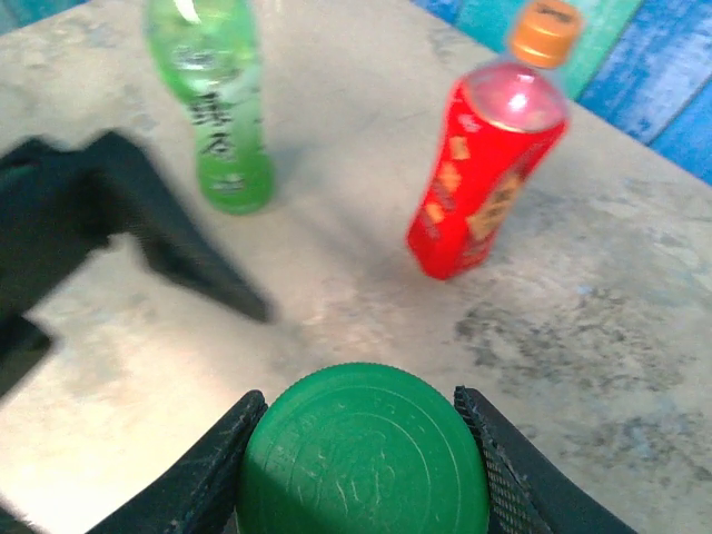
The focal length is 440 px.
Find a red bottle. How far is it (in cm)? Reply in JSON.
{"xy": [507, 110], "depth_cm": 23.1}
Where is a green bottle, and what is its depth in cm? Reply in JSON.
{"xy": [204, 47], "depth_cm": 25.1}
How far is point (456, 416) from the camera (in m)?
0.073
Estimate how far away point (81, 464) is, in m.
0.290
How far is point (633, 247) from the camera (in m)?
0.411
